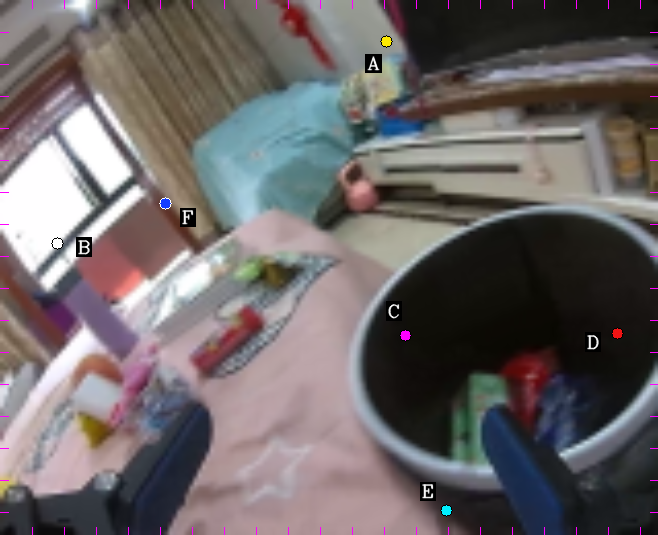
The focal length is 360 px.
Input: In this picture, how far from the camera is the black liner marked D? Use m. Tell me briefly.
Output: 0.20 m from the camera.
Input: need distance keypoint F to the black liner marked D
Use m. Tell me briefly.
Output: My estimate is 2.73 m.
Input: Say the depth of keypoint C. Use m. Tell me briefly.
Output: 0.26 m, roughly.
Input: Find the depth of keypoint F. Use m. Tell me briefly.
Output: 2.47 m.
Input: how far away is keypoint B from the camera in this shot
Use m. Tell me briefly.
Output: About 3.19 m.
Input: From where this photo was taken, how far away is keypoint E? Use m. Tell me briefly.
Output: About 0.14 m.
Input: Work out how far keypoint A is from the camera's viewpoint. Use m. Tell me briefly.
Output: Roughly 1.48 m.
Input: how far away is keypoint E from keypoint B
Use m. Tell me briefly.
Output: The distance is about 4.36 m.
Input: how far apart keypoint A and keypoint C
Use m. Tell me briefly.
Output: Best guess: 1.69 m.
